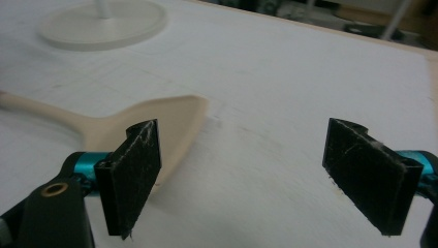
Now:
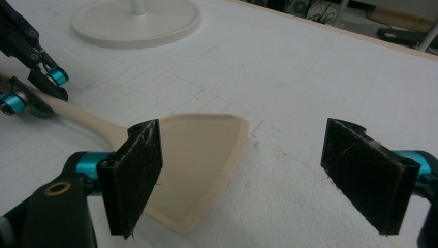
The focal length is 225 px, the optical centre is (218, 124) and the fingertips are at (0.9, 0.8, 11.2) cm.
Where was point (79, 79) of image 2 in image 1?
[48, 80]
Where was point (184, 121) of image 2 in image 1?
[150, 107]
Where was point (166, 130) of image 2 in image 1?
[134, 117]
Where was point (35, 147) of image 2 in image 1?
[5, 144]
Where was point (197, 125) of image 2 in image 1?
[163, 110]
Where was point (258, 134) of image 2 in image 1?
[221, 115]
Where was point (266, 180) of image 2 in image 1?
[228, 152]
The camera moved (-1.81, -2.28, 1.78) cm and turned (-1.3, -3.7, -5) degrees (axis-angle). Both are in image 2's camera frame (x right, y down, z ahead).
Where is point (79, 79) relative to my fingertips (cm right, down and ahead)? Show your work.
In image 1: (48, 80)
Lens distortion: small
Corrected for the turn = (48, 80) rotated by (1.3, 3.7, 5) degrees = (73, 63)
Parallax in y = 63 - 79 = -16 px
Pixels from centre = 63 - 124 = -61 px
Depth = (focal length * move down - pixels from centre * move ahead) / parallax = (225 * (-2.28) - (-61) * 1.78) / (-16) = (-513 - (-108.58)) / (-16) = -404.42 / (-16) = 25.3 cm
Right of the camera ~ -15.9 cm
Down from the camera ~ -5.2 cm
From the fingertips = (right, down, depth) - fingertips = (-15.9, -5.2, 25.3) - (0.9, 0.8, 11.2) = (-16.8, -6.0, 14.1) cm
Between the fingers? no
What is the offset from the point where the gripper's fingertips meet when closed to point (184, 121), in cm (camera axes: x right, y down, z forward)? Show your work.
In image 1: (150, 107)
Lens distortion: small
Corrected for the turn = (150, 107) rotated by (1.3, 3.7, 5) degrees = (167, 97)
Parallax in y = 97 - 121 = -24 px
Pixels from centre = 97 - 124 = -27 px
Depth = (focal length * move down - pixels from centre * move ahead) / parallax = (225 * (-2.28) - (-27) * 1.78) / (-24) = (-513 - (-48.06)) / (-24) = -464.94 / (-24) = 19.4 cm
Right of the camera = (x - centre x) * depth / focal length = (184 - 218) * 19.4 / 225 = -2.9 cm
Down from the camera = (y - centre y) * depth / focal length = (121 - 124) * 19.4 / 225 = -0.3 cm
From the fingertips = (right, down, depth) - fingertips = (-2.9, -0.3, 19.4) - (0.9, 0.8, 11.2) = (-3.8, -1.1, 8.2) cm
Between the fingers? no
